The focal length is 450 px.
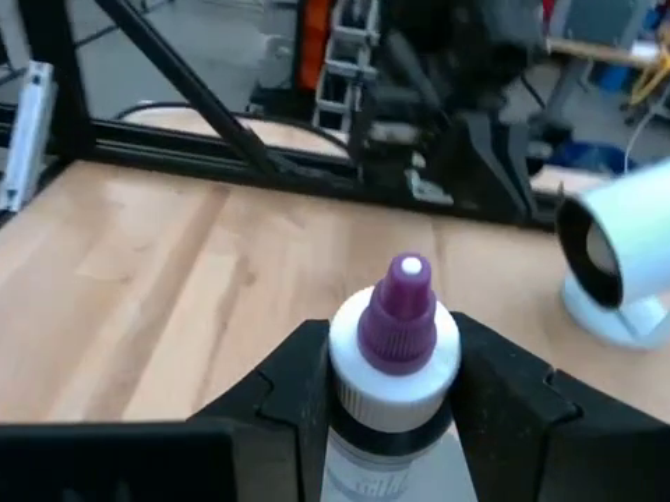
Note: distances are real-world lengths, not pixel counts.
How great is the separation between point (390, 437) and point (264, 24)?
2.59m

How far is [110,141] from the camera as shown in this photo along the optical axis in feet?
1.76

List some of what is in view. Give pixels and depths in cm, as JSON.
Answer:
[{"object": "white collar", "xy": [387, 416], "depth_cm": 9.1}, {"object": "food coloring bottle", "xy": [394, 342], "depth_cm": 8.5}]

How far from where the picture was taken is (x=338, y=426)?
0.10m

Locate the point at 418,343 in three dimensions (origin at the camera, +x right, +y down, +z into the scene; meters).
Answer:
(0.016, 0.018, 0.085)

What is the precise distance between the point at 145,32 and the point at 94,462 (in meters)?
0.49

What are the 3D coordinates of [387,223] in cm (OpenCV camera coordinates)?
(5.9, -3.0, 51.0)

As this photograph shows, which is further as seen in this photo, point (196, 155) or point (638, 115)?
point (638, 115)

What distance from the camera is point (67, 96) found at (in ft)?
1.58

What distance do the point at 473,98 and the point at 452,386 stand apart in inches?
10.32

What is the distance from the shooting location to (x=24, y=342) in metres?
0.33

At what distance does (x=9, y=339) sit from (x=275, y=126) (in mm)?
430

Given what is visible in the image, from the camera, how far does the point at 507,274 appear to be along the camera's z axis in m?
0.47

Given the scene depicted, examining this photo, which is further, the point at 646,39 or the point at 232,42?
the point at 232,42

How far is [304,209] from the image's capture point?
51.0 centimetres

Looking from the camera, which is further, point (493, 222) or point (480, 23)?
point (493, 222)

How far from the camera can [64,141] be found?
1.645ft

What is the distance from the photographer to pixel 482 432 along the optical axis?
83mm
